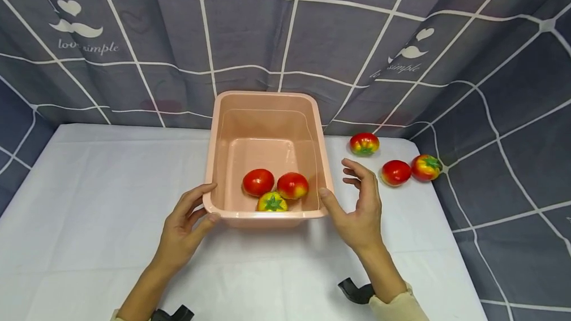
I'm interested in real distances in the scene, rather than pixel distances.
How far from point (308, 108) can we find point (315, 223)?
297mm

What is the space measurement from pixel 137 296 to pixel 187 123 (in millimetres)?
455

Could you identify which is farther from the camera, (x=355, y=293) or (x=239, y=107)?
(x=239, y=107)

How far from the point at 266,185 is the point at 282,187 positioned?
0.049 m

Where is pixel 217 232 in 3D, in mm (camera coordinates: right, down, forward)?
(-147, 172, 567)

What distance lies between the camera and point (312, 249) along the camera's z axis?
22.98 inches

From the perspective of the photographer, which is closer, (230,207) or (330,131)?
(230,207)

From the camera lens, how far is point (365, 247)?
1.385ft

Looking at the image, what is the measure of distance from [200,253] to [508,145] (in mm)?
647

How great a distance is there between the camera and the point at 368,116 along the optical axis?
2.254 feet

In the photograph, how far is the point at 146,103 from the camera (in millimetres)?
606

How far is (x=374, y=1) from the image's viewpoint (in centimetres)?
40.6

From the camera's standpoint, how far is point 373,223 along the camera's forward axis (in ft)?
1.391

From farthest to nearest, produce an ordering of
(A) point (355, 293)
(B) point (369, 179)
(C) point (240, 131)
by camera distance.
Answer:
(C) point (240, 131) → (A) point (355, 293) → (B) point (369, 179)

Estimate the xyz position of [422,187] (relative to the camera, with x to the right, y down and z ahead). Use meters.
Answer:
(0.356, 0.077, 0.710)

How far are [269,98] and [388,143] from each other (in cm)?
40.4

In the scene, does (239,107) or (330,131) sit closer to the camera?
(239,107)

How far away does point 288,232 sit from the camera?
1.959 ft

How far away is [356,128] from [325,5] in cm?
39.8

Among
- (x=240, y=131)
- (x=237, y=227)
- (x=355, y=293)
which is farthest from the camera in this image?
(x=240, y=131)

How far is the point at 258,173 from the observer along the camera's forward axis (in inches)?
23.42

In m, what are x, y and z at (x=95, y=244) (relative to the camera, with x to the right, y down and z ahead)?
(-0.394, 0.193, 0.531)

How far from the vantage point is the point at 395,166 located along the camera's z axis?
0.684m
